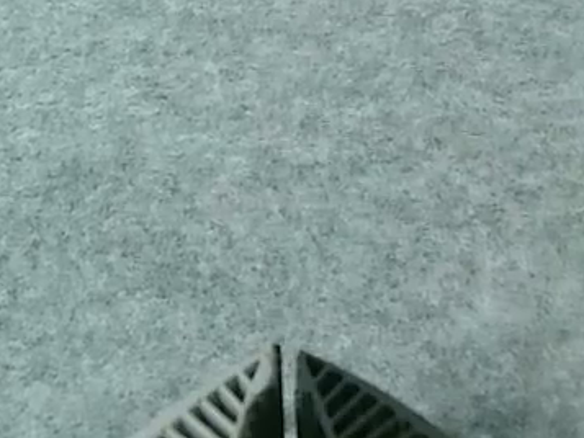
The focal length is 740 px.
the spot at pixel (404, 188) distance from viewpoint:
205 mm
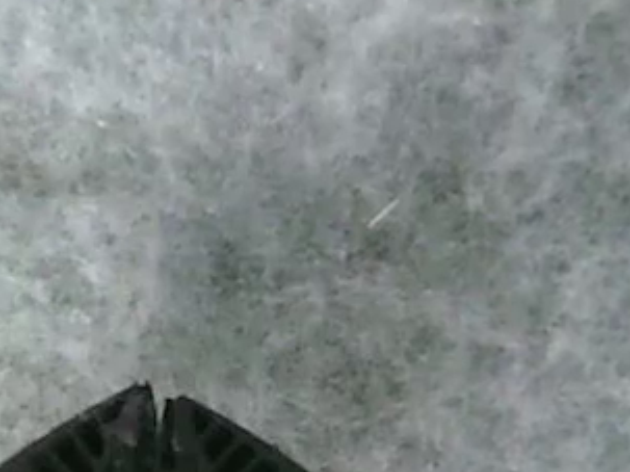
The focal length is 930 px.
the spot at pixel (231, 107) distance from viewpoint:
123 mm
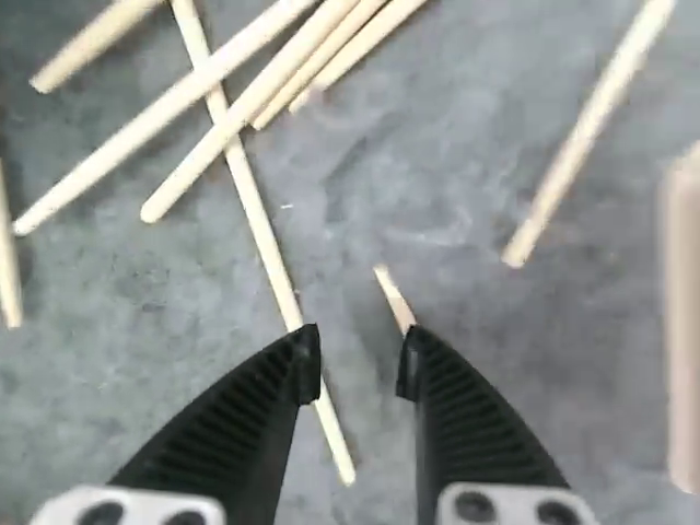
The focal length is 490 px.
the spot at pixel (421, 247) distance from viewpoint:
156 mm
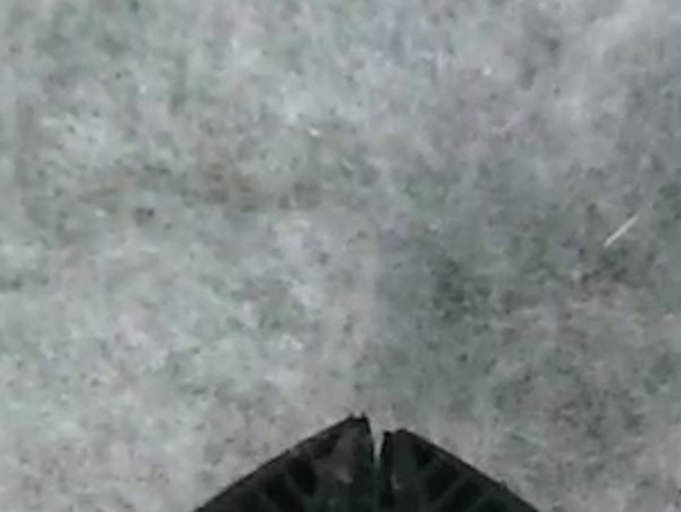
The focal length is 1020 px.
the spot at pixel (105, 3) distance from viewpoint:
122 mm
